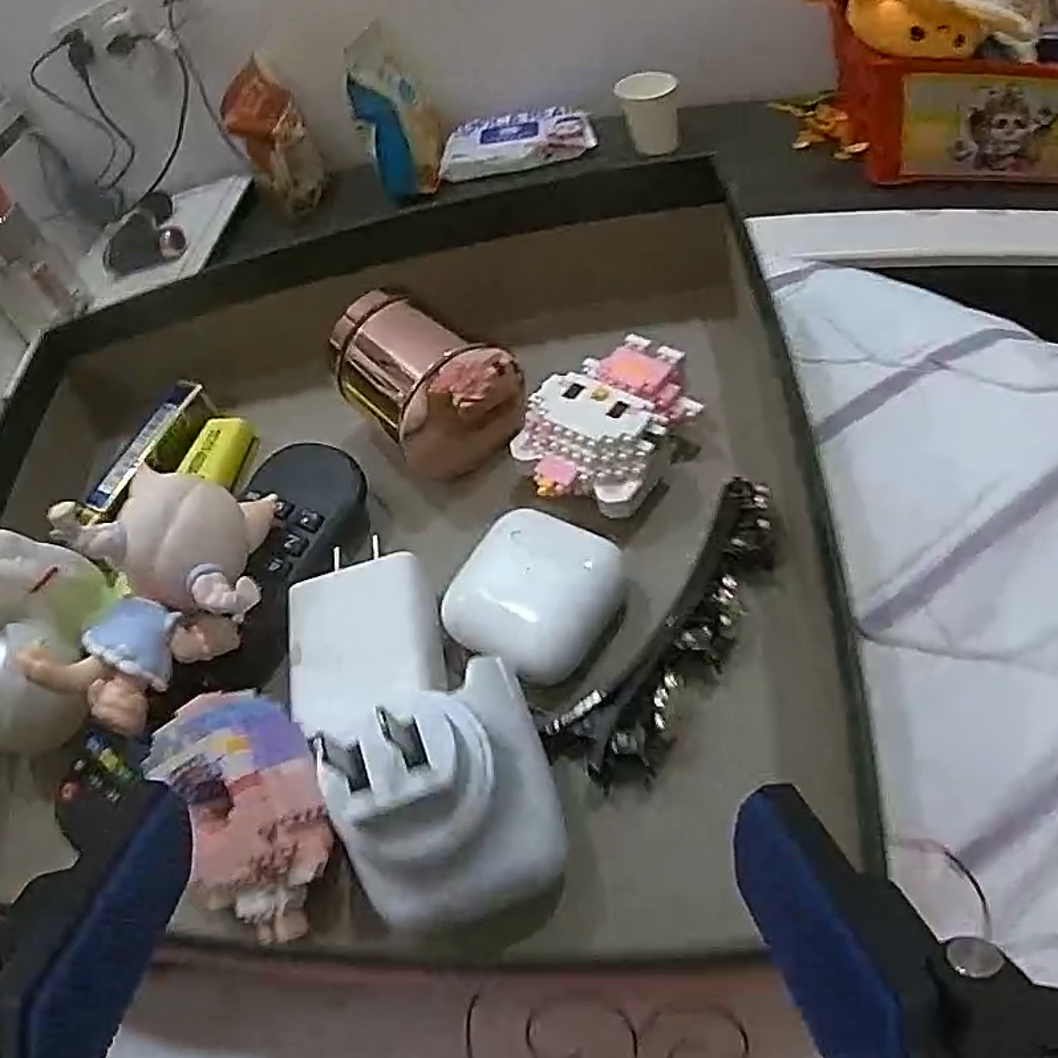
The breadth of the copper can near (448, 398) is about four centimetres.
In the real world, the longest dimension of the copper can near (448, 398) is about seven centimetres.
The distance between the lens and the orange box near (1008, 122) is sixty-two centimetres.
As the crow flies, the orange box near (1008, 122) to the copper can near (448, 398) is eighty-three centimetres.
